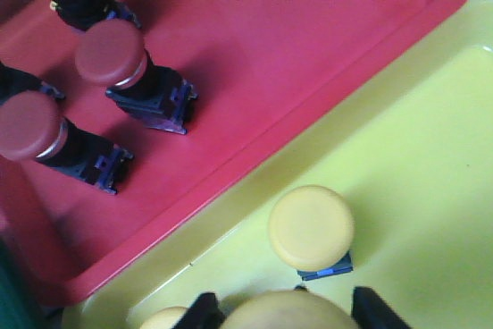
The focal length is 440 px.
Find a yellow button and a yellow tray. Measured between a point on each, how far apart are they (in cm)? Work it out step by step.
Yellow button: pixel (310, 225), depth ~ 19.1 cm
Yellow tray: pixel (447, 152), depth ~ 26.1 cm
Difference in the image plane ~ 9.4 cm
Depth difference = 26.1 - 19.1 = 7.0 cm
Total distance = sqrt(difference in the image plane**2 + depth difference**2) = sqrt(9.4**2 + 7.0**2) = 11.7 cm
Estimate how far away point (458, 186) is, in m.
0.26
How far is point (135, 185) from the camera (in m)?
0.29
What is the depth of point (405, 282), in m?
0.25
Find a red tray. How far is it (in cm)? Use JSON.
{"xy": [269, 64], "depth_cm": 29.8}
